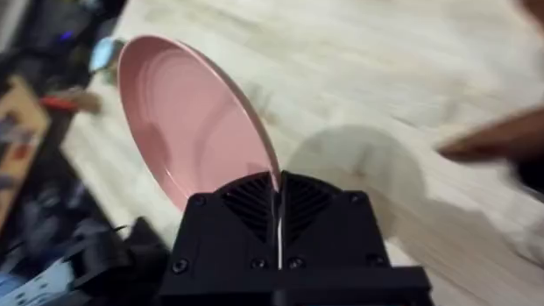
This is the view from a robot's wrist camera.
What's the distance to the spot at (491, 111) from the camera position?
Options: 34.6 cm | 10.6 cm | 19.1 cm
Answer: 34.6 cm
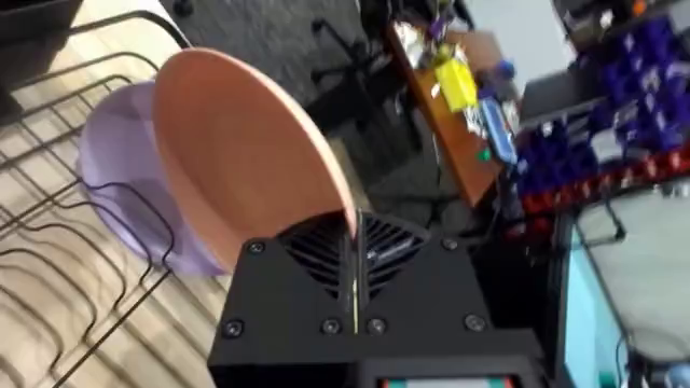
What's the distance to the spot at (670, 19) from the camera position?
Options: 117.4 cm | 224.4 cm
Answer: 224.4 cm
